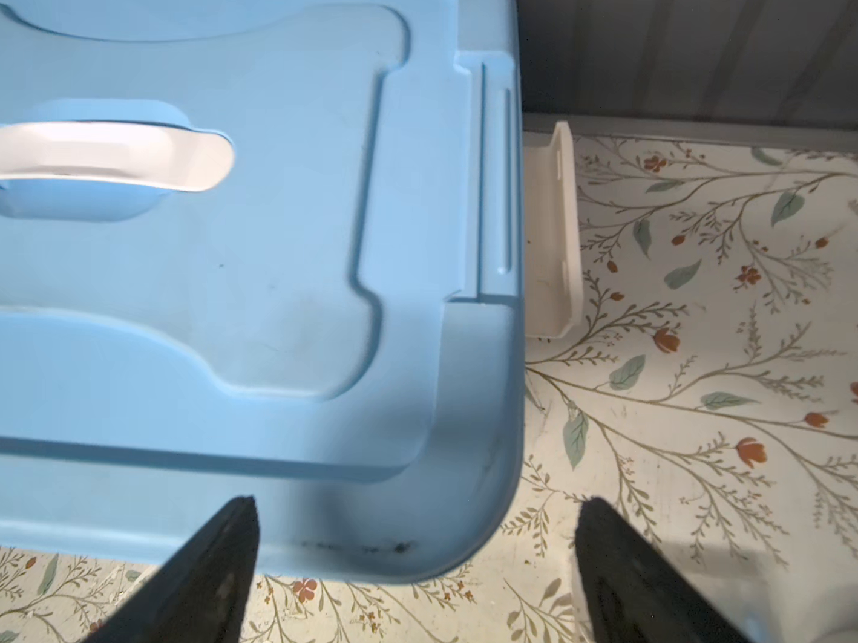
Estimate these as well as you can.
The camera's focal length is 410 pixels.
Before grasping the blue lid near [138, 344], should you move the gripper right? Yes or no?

no

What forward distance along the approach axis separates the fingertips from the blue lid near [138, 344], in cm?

4.8 centimeters more.

